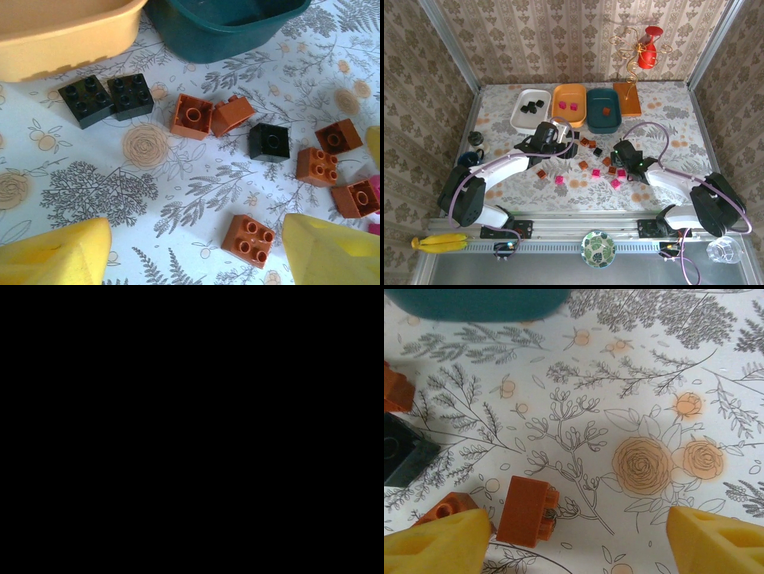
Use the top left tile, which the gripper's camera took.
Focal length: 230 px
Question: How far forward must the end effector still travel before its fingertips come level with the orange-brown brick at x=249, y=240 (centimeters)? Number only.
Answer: 6.2

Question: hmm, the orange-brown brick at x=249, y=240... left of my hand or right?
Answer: right

